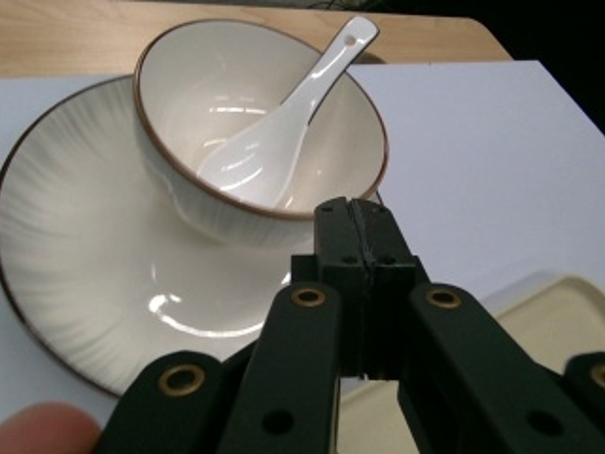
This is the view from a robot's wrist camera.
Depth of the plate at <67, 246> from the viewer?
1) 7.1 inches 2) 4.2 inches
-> 1
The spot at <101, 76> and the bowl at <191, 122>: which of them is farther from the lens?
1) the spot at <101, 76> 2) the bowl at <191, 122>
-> 1
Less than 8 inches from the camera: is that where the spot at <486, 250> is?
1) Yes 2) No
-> 2
